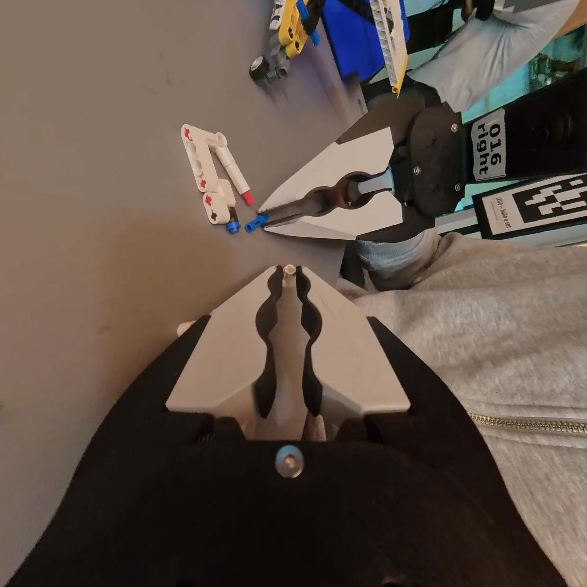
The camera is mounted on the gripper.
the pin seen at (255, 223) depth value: 15.1 centimeters.
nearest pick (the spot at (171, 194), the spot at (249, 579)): The spot at (249, 579).
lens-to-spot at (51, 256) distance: 7.3 centimeters.
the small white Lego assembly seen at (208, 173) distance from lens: 12.1 centimeters.
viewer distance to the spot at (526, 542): 4.3 centimeters.
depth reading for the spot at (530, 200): 66.6 centimeters.
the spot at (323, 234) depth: 16.7 centimeters.
